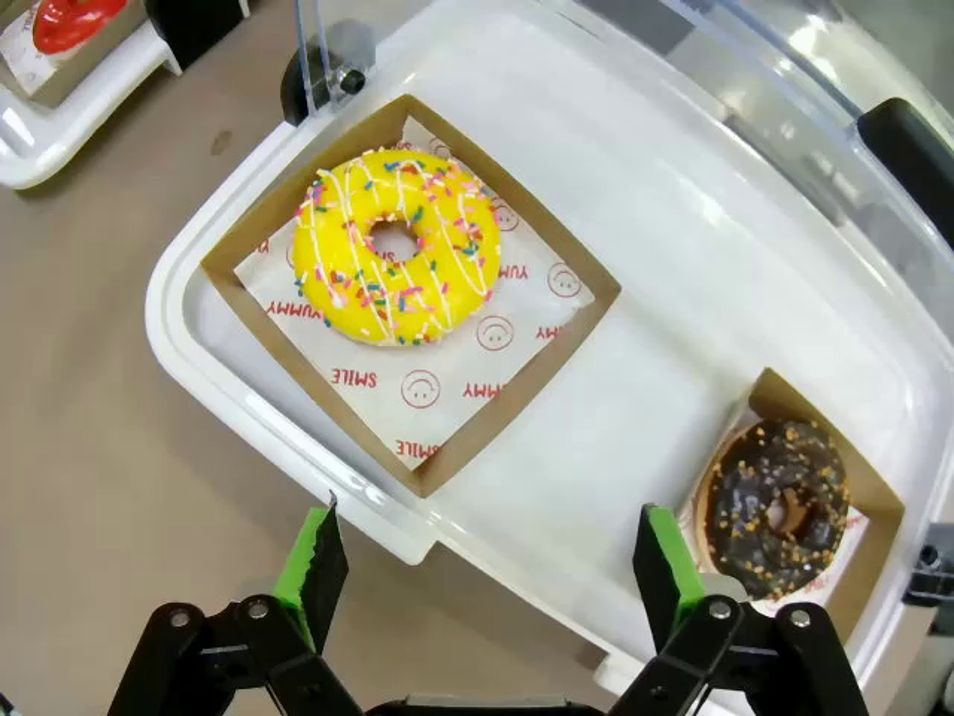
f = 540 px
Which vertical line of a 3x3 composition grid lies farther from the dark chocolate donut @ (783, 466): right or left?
left
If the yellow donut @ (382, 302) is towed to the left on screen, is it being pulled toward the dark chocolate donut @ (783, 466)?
no
